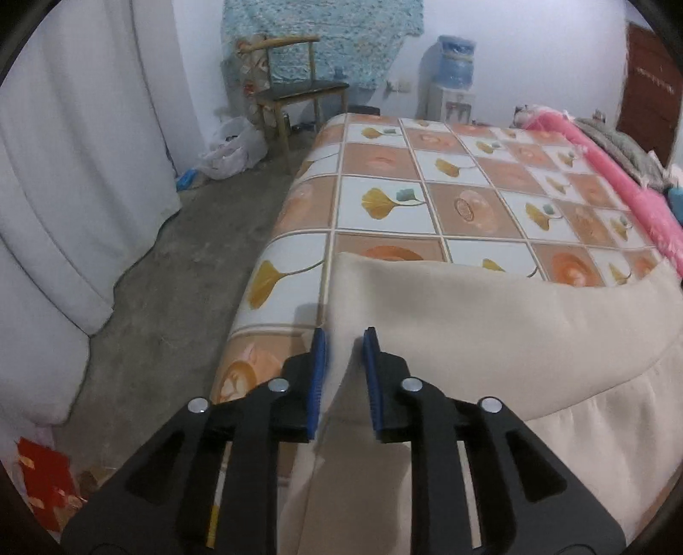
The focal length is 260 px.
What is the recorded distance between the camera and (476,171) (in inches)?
12.20

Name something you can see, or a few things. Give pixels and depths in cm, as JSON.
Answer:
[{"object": "bed", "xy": [384, 201], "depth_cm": 26.2}]

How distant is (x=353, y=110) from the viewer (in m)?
1.407

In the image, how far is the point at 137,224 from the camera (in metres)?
0.927

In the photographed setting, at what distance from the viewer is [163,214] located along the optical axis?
3.685ft

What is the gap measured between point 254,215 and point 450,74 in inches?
59.43

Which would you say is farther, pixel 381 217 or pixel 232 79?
pixel 232 79

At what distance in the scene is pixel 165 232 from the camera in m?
1.030

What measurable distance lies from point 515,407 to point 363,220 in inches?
7.76

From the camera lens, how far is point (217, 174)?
48.80 inches

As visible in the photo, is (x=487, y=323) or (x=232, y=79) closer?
(x=487, y=323)

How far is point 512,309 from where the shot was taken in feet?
0.394

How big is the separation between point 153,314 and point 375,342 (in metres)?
0.955

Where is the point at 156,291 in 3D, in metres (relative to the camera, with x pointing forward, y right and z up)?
(0.812, -0.713, -0.074)

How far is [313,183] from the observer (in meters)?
0.286

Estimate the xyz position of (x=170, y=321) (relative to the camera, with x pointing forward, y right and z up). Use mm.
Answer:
(734, -582, -164)

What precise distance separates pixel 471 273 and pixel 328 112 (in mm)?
1663

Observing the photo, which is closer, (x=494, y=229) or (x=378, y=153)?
(x=494, y=229)
